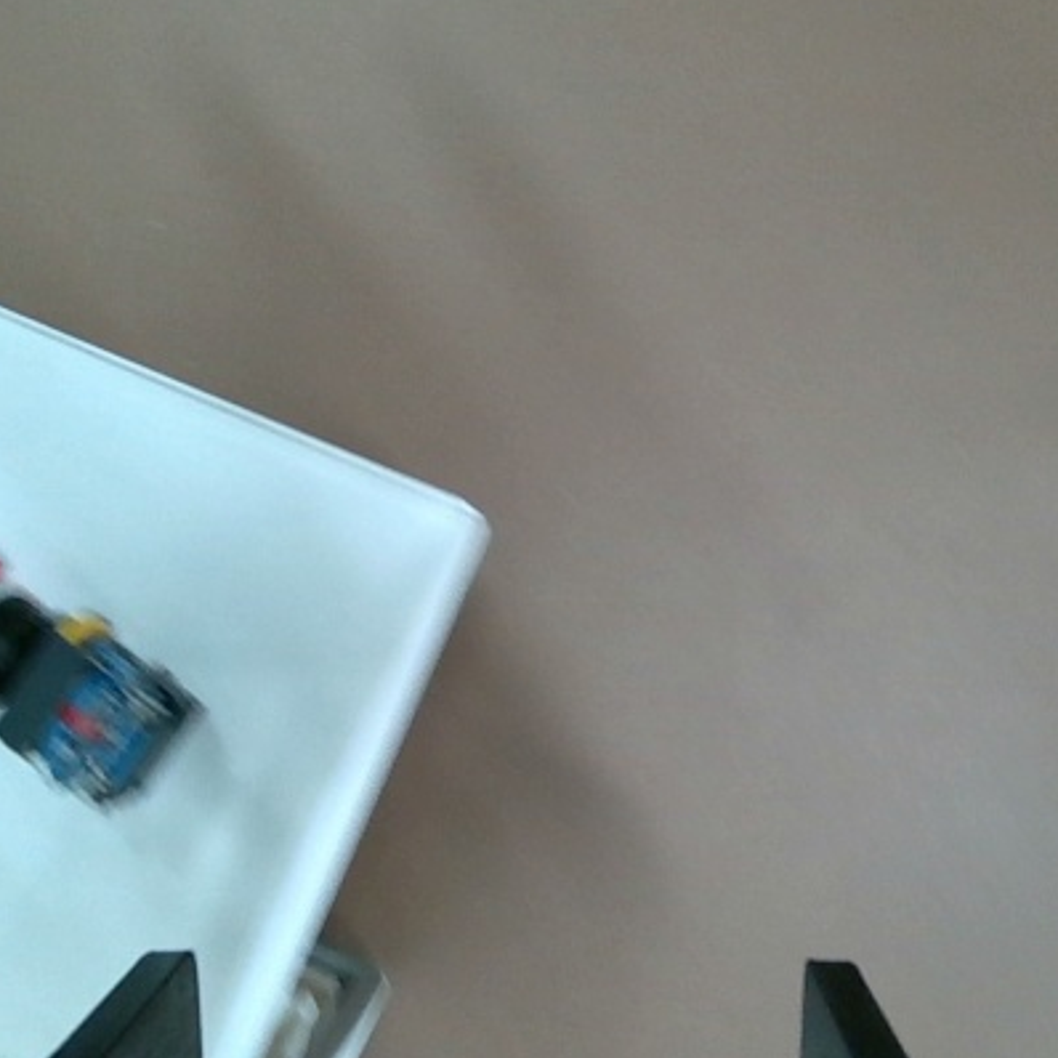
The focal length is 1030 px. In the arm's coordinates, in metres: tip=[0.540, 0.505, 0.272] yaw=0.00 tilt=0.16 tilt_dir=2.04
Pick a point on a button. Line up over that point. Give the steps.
Button: pixel (41, 681)
Going straight down, the gripper lands at: (594, 766)
Error right in the picture ≈ -0.140 m
Error up in the picture ≈ 0.045 m
Picture right, in the arm's axes = (cos(yaw), sin(yaw)) = (cos(0.00), sin(0.00)) = (1.000, 0.000)
Picture up, in the arm's axes = (-sin(yaw), cos(yaw)) = (0.000, 1.000)
Move = error right × picture right + error up × picture up = -0.140 × (1.000, 0.000) + 0.045 × (0.000, 1.000) = (-0.140, 0.045) m
Target = tip + move = (0.540, 0.505) + (-0.140, 0.045) = (0.400, 0.550) m
Distance to move = √((-0.140)² + 0.045²) = 0.147 m
Lined up to begin with (within 0.02 m)? 0.147 ≥ 0.02, so no
